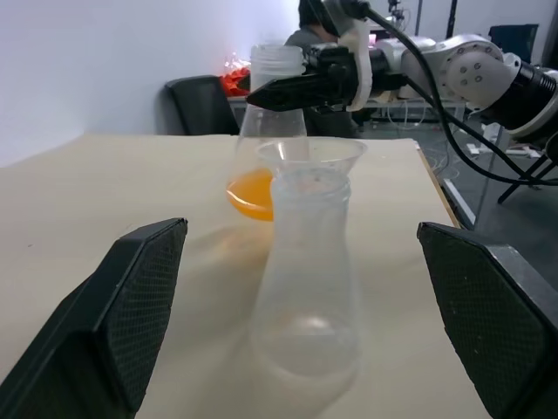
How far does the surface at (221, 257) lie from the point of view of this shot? 329 mm
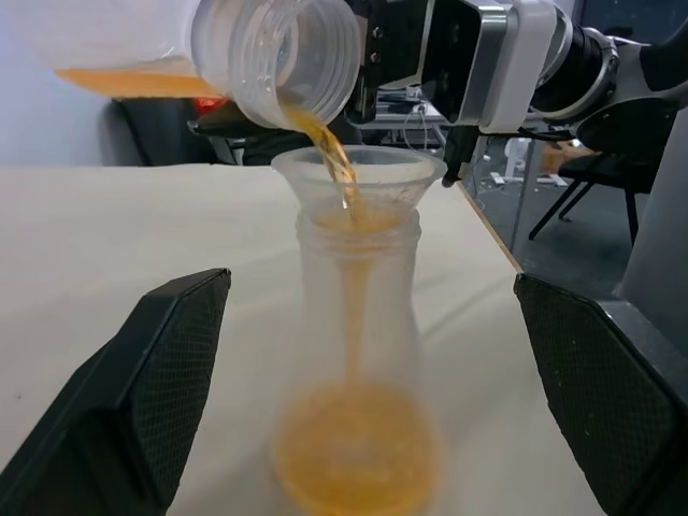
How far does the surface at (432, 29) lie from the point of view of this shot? 176 mm
